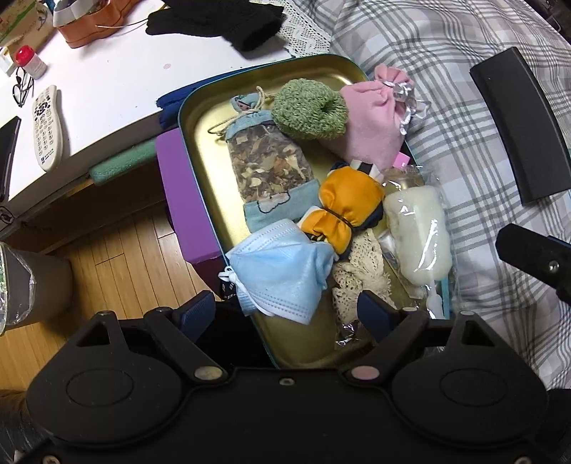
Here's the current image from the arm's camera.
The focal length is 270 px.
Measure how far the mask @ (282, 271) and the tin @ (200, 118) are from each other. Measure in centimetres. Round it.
18cm
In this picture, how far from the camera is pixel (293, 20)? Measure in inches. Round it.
11in
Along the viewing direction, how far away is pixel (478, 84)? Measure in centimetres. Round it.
20cm
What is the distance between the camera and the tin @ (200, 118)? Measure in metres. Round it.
0.24m
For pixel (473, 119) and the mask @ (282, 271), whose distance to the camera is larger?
pixel (473, 119)
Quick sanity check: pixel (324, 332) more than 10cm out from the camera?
yep
